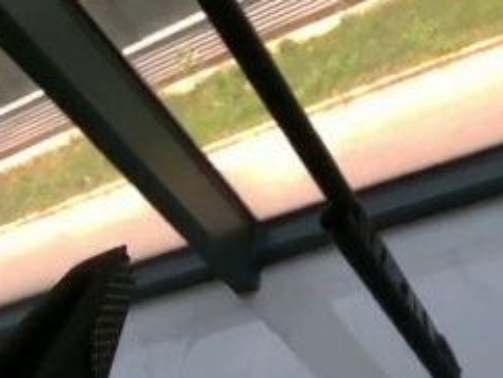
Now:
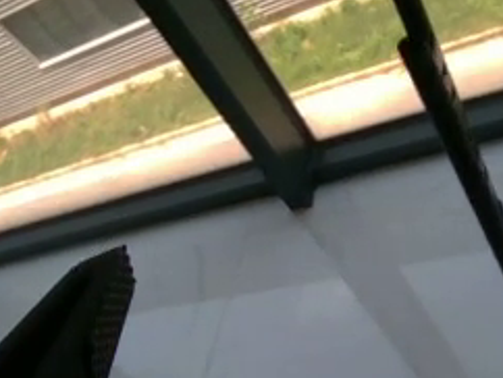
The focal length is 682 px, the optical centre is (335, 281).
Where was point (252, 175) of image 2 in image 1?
[192, 260]
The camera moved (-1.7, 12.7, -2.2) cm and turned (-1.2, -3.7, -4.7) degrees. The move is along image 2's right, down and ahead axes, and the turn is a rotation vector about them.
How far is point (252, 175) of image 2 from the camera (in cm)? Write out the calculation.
Match in image 1: (192, 260)
Lens distortion: small
Corrected for the turn = (192, 260) rotated by (1.2, 3.7, 4.7) degrees = (240, 236)
Disparity in y = 236 - 175 = 61 px
Pixels from centre = 236 - 281 = -45 px
Depth = (focal length * move down - pixels from centre * move ahead) / disparity = (682 * 12.7 - (-45) * (-2.2)) / 61 = (8661.4 - 99) / 61 = 8562.4 / 61 = 140.4 cm
